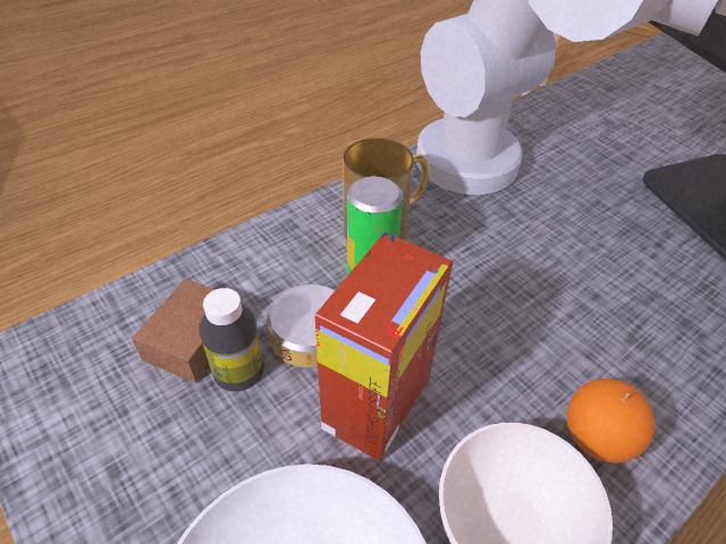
Operator: How far into the scene is the spot at pixel (481, 40), counting from the camera? In centimeters, please. A rough figure will do.
Robot: 61 cm
Operator: How far into the scene is the box at (176, 333), counting from the camera? In centimeters, please. A rough figure will do.
Robot: 54 cm
Operator: How far into the scene is the bottle at (230, 341), counting from the camera? In centimeters, please. A rough figure will do.
Robot: 49 cm
Operator: How far into the scene is the spot at pixel (279, 283), counting from the camera? In centimeters, please. A rough figure will do.
Robot: 63 cm
Operator: How far into the scene is the spot at pixel (533, 349), counting from the camera? In centimeters, please. A rough figure will do.
Robot: 58 cm
